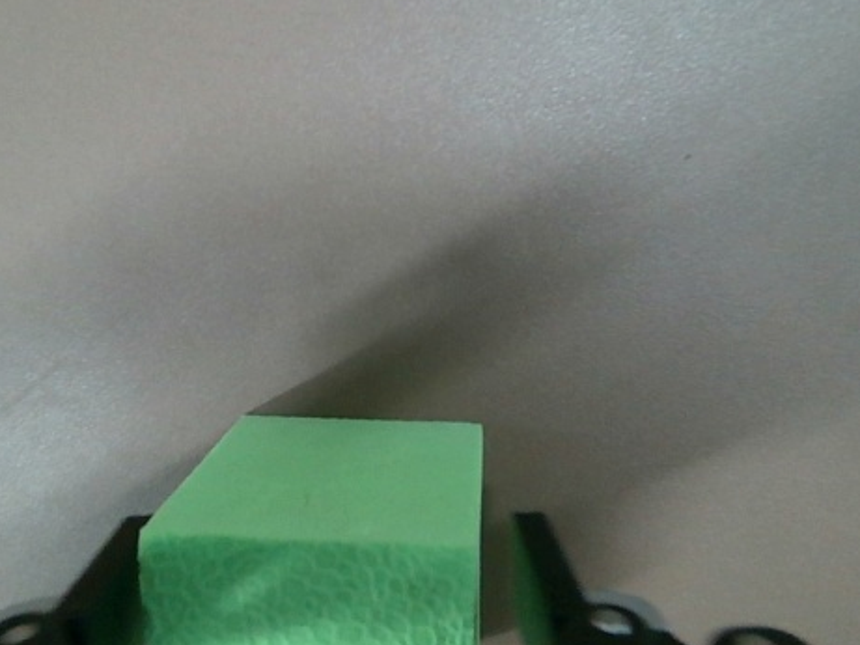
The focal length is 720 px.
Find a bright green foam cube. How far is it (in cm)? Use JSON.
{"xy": [312, 558], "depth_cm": 12.0}
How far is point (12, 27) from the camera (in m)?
0.176
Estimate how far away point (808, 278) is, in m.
0.164
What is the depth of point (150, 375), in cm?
18.5
